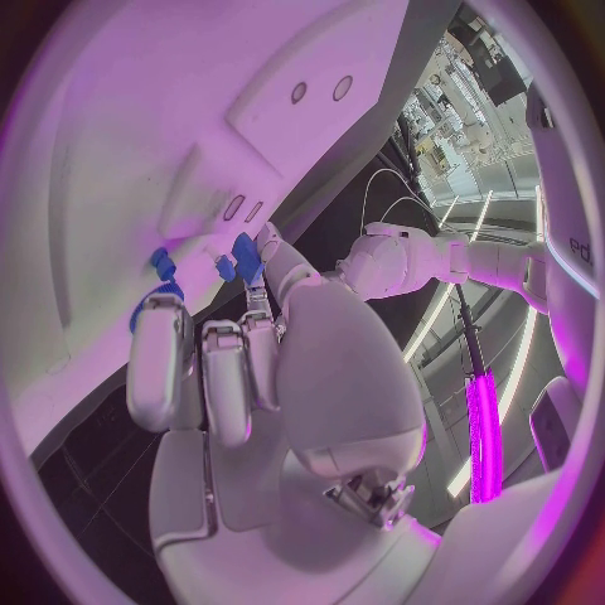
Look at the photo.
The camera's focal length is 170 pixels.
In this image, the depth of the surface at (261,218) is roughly 200 mm.
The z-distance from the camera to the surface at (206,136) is 66 mm.
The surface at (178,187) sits 73 mm from the camera.
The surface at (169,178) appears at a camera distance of 66 mm.
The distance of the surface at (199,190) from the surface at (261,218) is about 119 mm.
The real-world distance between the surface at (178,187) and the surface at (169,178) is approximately 7 mm.
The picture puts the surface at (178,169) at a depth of 67 mm.
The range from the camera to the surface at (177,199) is 77 mm.
